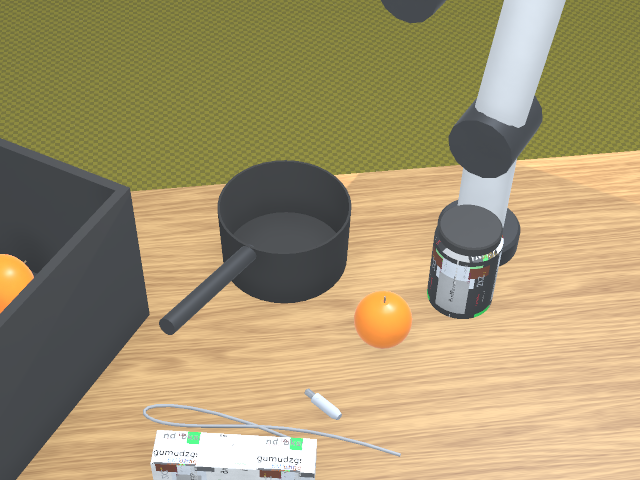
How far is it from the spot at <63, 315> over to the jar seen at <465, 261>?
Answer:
0.47 metres.
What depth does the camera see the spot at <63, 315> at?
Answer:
1.15 metres.
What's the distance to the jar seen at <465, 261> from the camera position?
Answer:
1.27 metres.
